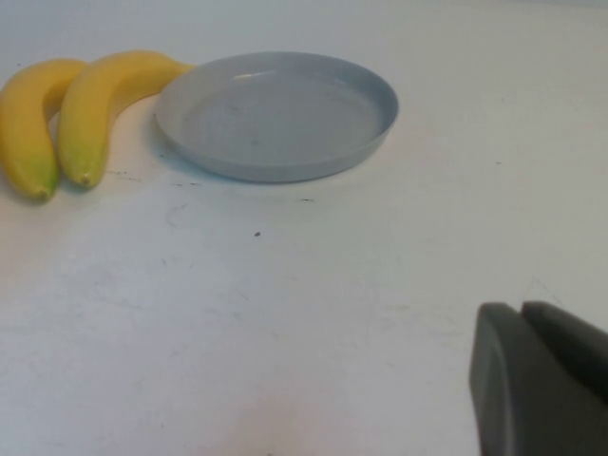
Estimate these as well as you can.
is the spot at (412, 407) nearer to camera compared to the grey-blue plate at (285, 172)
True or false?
True.
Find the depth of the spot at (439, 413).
26.6 centimetres, roughly.
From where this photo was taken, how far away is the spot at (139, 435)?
Estimated at 25.7 centimetres.
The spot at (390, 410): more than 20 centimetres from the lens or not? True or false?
True.
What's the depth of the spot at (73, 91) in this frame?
Approximately 42.2 centimetres.
